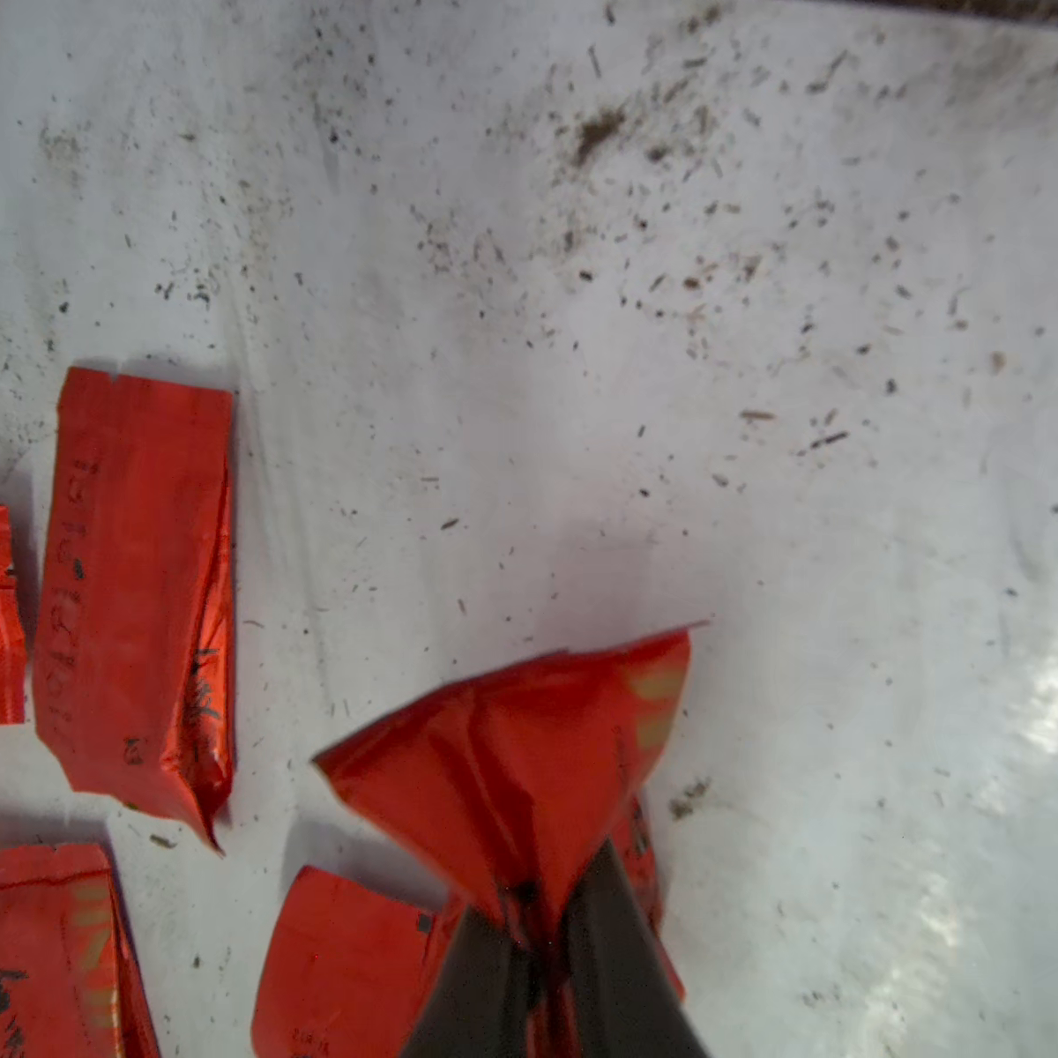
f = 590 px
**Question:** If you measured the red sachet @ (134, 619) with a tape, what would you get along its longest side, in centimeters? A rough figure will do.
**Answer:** It measures roughly 10 cm.

